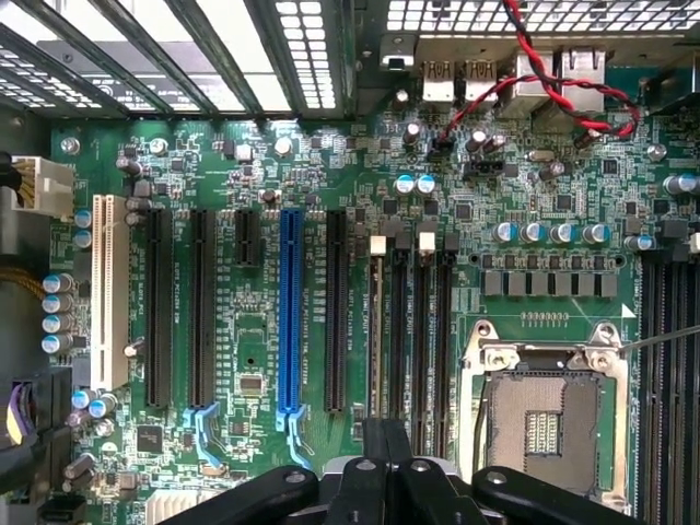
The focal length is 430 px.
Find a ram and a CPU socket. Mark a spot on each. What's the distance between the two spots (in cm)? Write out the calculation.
Ram: at (378, 328), depth ≈ 19.7 cm
CPU socket: at (547, 421), depth ≈ 19.7 cm
Offset in the image plane ≈ 8.9 cm
Depth offset = 19.7 - 19.7 = 0.0 cm
Straight-line distance = √(offset in the image plane² + depth offset²) = √(8.9² + 0.0²) = 8.9 cm
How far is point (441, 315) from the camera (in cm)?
19.8
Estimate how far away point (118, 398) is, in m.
0.20
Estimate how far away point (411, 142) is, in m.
0.20
